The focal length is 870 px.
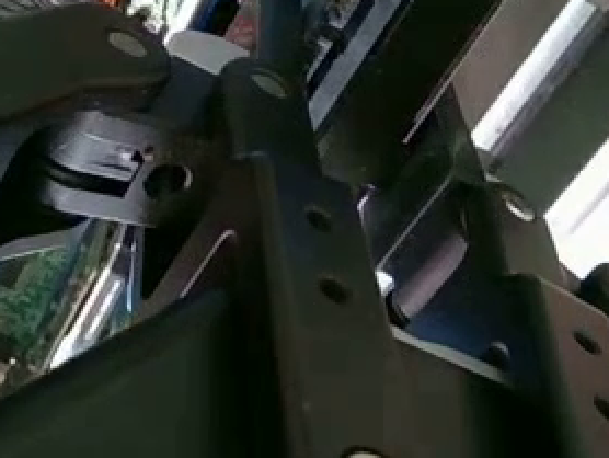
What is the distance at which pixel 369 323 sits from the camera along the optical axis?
3.25 inches

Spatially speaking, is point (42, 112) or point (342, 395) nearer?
point (342, 395)

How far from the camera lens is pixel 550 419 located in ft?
0.28

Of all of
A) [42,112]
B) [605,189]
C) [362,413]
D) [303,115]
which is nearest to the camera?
[362,413]

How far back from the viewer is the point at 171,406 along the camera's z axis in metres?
0.07

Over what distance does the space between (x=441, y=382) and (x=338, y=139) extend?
0.186ft

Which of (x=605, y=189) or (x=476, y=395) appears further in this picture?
(x=605, y=189)

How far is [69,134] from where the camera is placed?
103 mm

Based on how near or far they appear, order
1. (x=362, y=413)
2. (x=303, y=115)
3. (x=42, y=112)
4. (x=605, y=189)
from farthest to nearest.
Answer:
1. (x=605, y=189)
2. (x=303, y=115)
3. (x=42, y=112)
4. (x=362, y=413)

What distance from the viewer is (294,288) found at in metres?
0.08

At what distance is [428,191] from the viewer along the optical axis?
13.4cm

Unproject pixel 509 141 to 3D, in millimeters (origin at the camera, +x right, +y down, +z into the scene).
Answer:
(50, -22, 214)

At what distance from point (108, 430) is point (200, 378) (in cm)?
1.1

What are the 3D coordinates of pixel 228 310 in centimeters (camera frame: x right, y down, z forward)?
(-0.7, 0.8, 8.5)

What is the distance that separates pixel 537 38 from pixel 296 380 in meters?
0.15

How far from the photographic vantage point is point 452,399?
9.0cm

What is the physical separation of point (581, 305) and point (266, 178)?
40 millimetres

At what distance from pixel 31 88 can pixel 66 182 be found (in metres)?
0.02

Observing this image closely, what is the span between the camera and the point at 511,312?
4.06 inches

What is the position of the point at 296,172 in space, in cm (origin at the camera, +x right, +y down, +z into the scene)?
(-0.1, -0.7, 9.8)

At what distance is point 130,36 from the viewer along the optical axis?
0.363 feet
